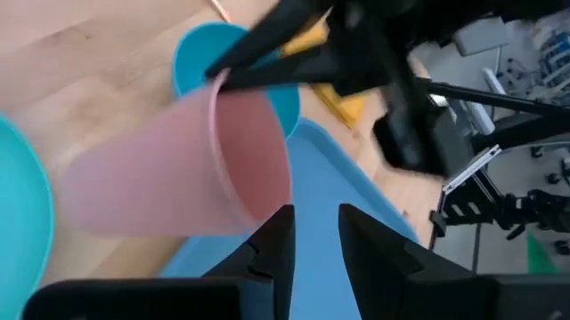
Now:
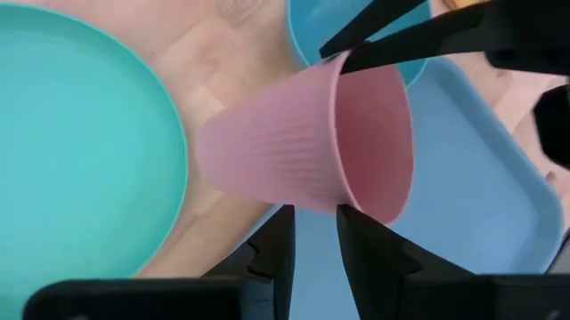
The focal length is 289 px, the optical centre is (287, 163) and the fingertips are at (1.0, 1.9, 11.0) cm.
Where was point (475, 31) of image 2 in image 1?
[317, 59]
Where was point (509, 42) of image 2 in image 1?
[339, 65]
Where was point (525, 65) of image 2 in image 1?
[354, 88]
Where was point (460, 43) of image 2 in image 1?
[307, 68]
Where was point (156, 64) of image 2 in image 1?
[17, 118]
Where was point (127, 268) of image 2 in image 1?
out of view
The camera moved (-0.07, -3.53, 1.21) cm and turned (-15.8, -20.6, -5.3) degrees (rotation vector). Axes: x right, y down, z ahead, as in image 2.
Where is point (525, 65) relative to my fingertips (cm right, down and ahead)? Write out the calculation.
Same point in image 1: (354, 88)
Lens distortion: small
Without the rotation = (354, 88) rotated by (15.8, 20.6, 5.3) degrees = (513, -17)
Shift in y = -17 - 65 = -82 px
Pixels from centre = -17 - 163 = -180 px
Depth = (focal length * move down - pixels from centre * move ahead) / shift = (289 * (-3.53) - (-180) * 1.21) / (-82) = (-1020.17 - (-217.8)) / (-82) = -802.37 / (-82) = 9.8 cm
Right of the camera ~ 8.2 cm
Down from the camera ~ -3.4 cm
Offset = (right, down, depth) - fingertips = (8.2, -3.4, 9.8) - (1.0, 1.9, 11.0) = (7.2, -5.3, -1.2) cm
Between the fingers? no
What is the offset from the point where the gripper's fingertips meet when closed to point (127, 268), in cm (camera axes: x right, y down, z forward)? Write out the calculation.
Same point in image 1: out of view, so can't triangulate
Depth by eye ~ 27.3 cm
Right of the camera ~ -15.2 cm
Down from the camera ~ 10.1 cm
Offset = (right, down, depth) - fingertips = (-15.2, 10.1, 27.3) - (1.0, 1.9, 11.0) = (-16.2, 8.2, 16.3) cm
Between the fingers? no
